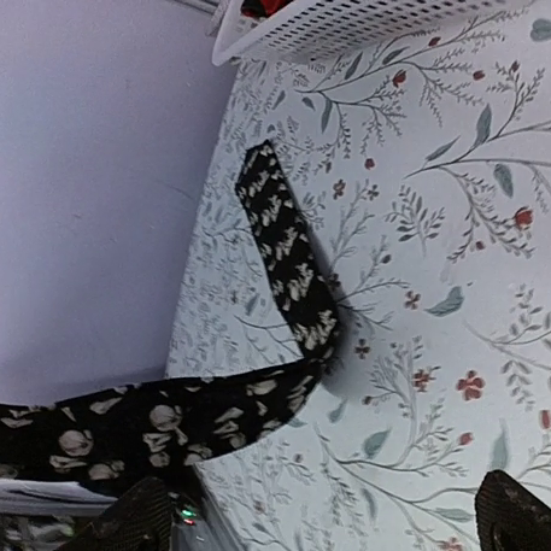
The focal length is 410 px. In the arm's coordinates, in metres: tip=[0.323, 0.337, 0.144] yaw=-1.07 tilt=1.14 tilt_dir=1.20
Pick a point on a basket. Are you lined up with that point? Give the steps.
Basket: pixel (309, 30)
Where the gripper would land, going straight down: (546, 443)
Error right in the image ~ -0.079 m
Error up in the image ~ 0.301 m
Image right, in the arm's axes = (cos(yaw), sin(yaw)) = (cos(-1.07), sin(-1.07)) = (0.480, -0.877)
Image up, in the arm's axes = (-sin(yaw), cos(yaw)) = (0.877, 0.480)
Move = error right * image right + error up * image up = -0.079 * (0.480, -0.877) + 0.301 * (0.877, 0.480) = (0.226, 0.214) m
Goal = tip + move = (0.323, 0.337) + (0.226, 0.214) = (0.549, 0.551) m
Distance to move = sqrt(0.226**2 + 0.214**2) = 0.311 m
Lined up (within 0.02 m)? 0.311 >= 0.02, so no
